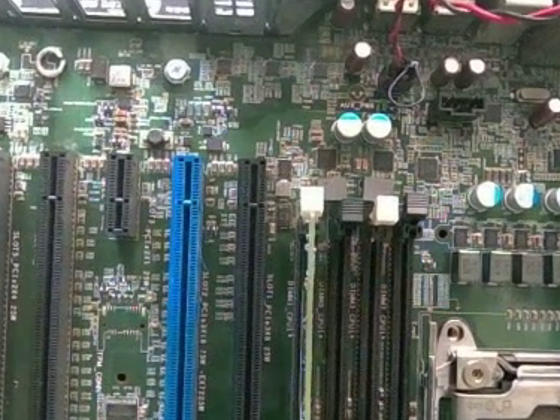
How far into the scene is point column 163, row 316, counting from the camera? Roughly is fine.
19 centimeters from the camera.
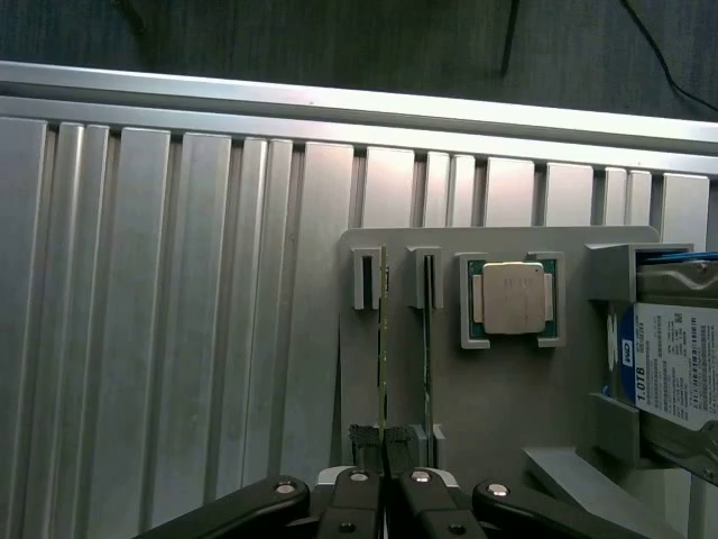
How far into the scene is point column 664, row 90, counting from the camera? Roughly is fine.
118 centimeters from the camera.
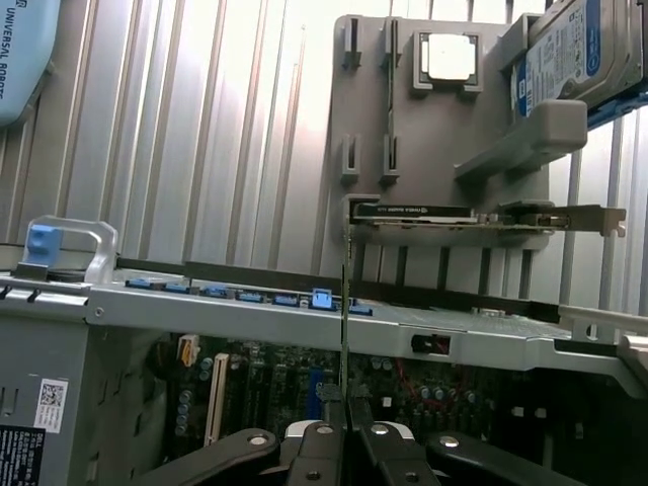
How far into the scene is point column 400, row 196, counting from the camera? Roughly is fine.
37 centimeters from the camera.
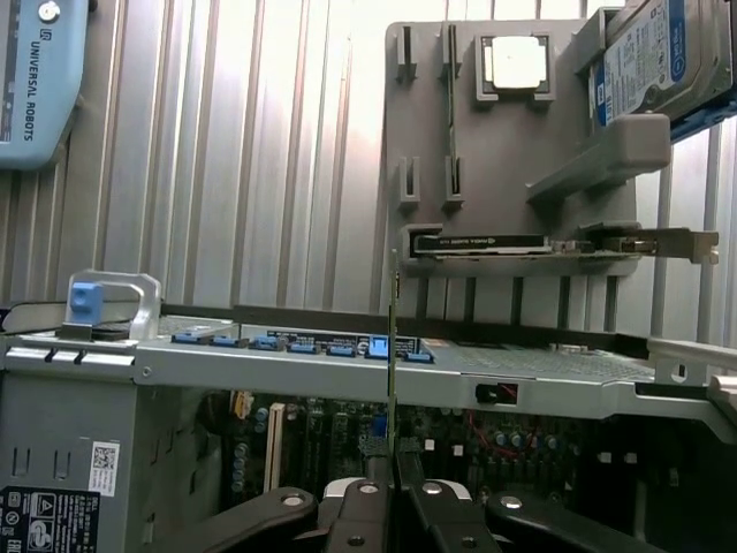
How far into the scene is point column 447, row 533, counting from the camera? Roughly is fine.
8 centimeters from the camera.
